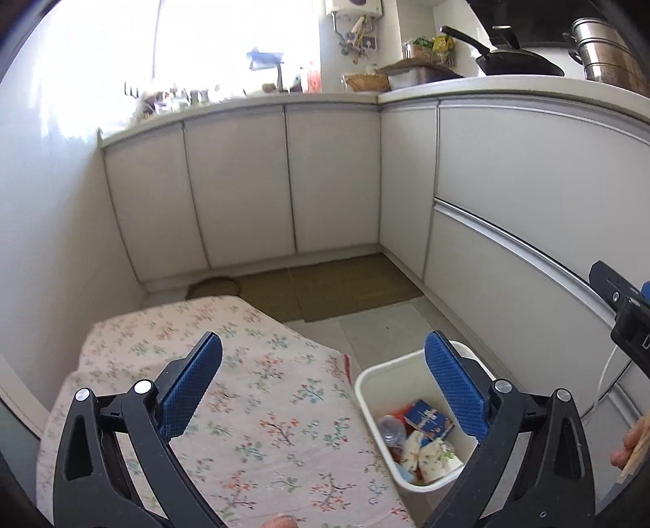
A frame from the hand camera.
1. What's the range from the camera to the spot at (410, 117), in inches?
about 29.0 inches
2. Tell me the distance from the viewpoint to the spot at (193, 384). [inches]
about 3.0 inches
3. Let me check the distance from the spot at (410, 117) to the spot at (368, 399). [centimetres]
about 86.0 centimetres
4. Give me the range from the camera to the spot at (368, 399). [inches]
about 14.9 inches
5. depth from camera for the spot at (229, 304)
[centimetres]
about 54.2 centimetres
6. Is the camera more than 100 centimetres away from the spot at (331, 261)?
yes
